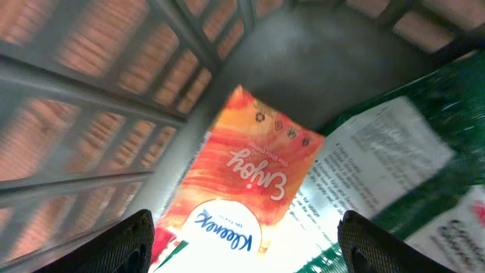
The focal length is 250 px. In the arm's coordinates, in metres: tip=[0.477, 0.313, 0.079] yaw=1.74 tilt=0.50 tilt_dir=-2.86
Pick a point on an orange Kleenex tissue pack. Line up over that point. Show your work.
Orange Kleenex tissue pack: at (254, 182)
Spot straight below the gripper: (244, 209)
Offset right in the picture ≈ 0.004 m
Offset up in the picture ≈ 0.012 m
Picture right, in the arm's axes = (cos(yaw), sin(yaw)) = (cos(1.74), sin(1.74)) = (-0.168, 0.986)
Picture up, in the arm's axes = (-sin(yaw), cos(yaw)) = (-0.986, -0.168)
Move = offset right × picture right + offset up × picture up = 0.004 × (-0.168, 0.986) + 0.012 × (-0.986, -0.168) = (-0.013, 0.002) m
New position = tip + move = (0.477, 0.313) + (-0.013, 0.002) = (0.464, 0.315) m
Length of the move = √((-0.013)² + 0.002²) = 0.013 m
Lined up before the move (within 0.02 m)? 0.013 < 0.02, so yes
